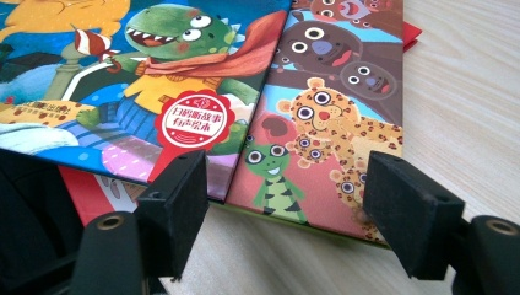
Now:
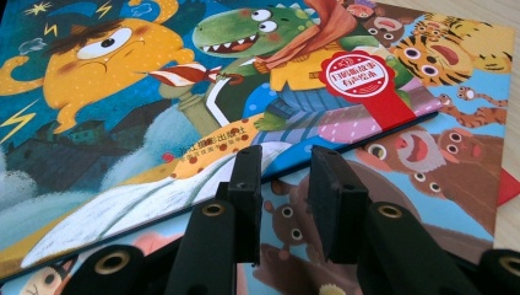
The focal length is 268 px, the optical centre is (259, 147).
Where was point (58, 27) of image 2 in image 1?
out of view
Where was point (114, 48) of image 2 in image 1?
out of view
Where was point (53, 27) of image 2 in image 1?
out of view
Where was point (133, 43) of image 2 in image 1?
out of view
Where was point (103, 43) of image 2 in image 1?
out of view
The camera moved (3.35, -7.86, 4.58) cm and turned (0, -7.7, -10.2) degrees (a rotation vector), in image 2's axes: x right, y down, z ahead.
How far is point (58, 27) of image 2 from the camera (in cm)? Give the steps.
Same point in image 1: out of view, so can't triangulate
Depth by eye ≈ 18.6 cm
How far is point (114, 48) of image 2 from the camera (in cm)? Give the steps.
Same point in image 1: out of view, so can't triangulate
Depth by eye ≈ 16.8 cm
